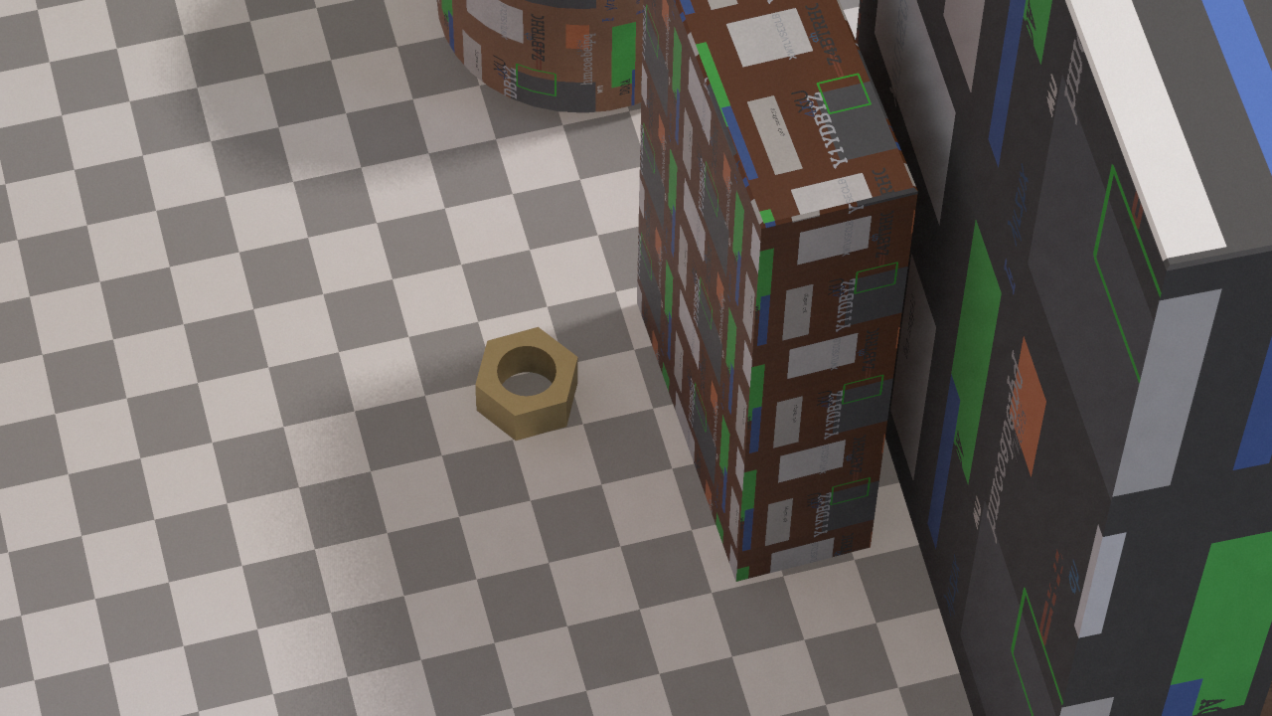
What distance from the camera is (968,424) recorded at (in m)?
0.91

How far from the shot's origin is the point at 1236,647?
86.5 centimetres

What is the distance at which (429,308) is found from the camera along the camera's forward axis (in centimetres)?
104.0

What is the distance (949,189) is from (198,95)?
28.5 cm

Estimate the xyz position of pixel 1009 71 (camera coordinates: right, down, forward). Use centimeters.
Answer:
(8.2, -6.3, 80.6)

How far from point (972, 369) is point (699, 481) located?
5.33 inches

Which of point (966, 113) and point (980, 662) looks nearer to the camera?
point (966, 113)

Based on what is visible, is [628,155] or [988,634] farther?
[628,155]

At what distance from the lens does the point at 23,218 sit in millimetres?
1055

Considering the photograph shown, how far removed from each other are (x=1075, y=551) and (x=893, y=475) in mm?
187

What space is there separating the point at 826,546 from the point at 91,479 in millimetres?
202

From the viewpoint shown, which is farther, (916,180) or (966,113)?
(916,180)

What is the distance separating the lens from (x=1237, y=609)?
84.8cm

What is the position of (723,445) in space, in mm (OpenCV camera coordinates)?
(23, 23, 963)

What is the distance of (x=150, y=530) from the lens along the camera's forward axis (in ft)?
3.28

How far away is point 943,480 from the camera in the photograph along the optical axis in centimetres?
95.3

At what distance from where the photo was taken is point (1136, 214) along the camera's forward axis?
728 mm
